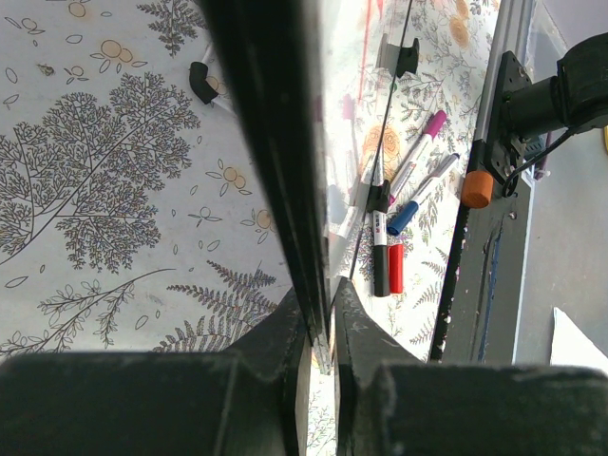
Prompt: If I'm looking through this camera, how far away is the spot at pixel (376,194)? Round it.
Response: 33cm

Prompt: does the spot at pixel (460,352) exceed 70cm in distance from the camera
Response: no

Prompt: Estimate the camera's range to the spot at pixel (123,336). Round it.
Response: 22cm

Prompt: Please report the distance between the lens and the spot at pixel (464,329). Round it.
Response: 39cm

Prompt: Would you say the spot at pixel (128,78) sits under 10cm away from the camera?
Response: no

